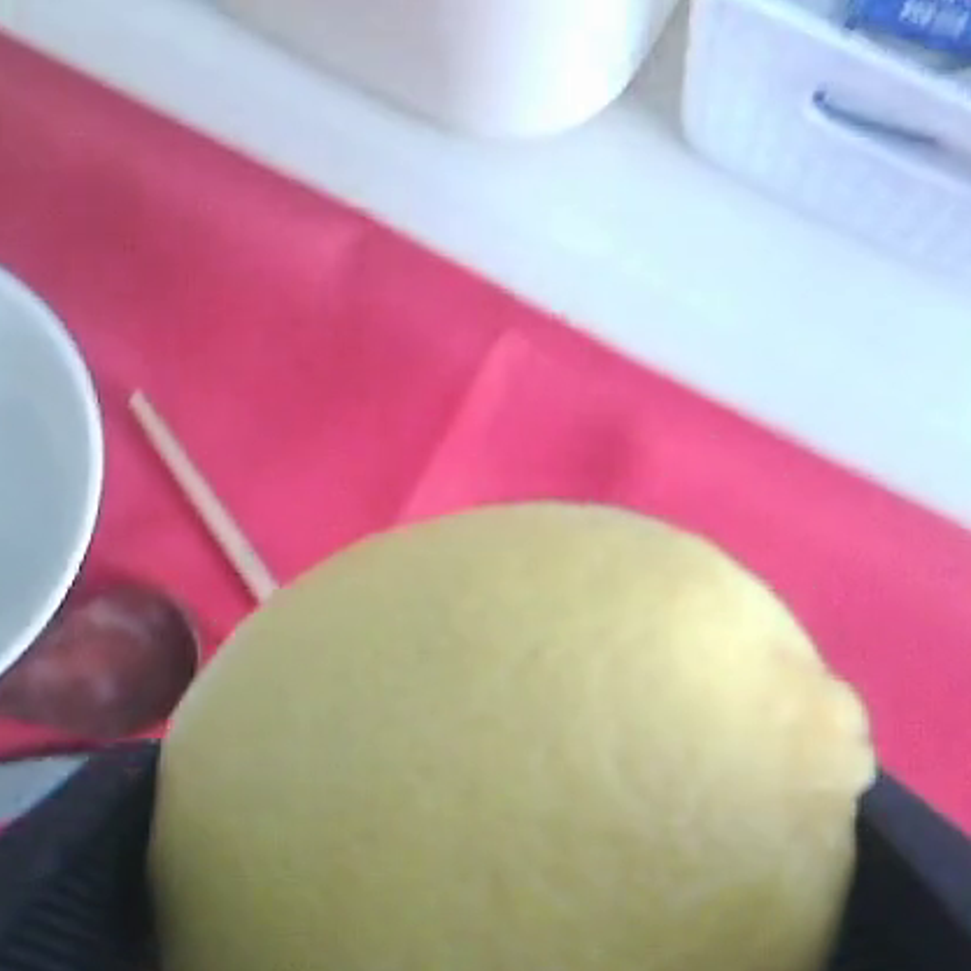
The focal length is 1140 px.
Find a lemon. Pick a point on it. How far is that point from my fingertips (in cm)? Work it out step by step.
Where the fingertips would meet: pixel (487, 828), depth: about 12.0 cm
Lemon: pixel (515, 783), depth: about 9.0 cm
Forward = object depth - fingertip depth = 9.0 - 12.0 = -3.0 cm
Right of the fingertips: about 0.2 cm
Down from the fingertips: about -1.2 cm
Distance = sqrt(forward^2 + right^2 + down^2) = sqrt((-3.0)^2 + 0.2^2 + (-1.2)^2) = 3.2 cm
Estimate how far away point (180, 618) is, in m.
0.325
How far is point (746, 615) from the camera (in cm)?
10.0
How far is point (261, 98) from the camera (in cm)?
37.2
